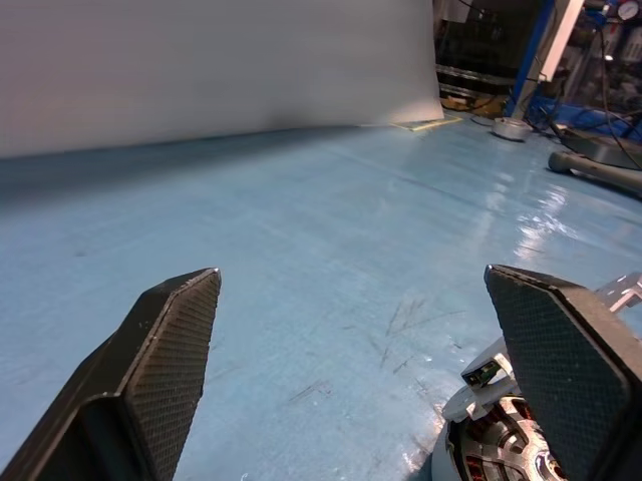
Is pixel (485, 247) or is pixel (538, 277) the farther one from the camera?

pixel (485, 247)

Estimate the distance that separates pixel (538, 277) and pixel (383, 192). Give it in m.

0.41

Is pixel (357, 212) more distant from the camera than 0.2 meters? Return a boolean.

True

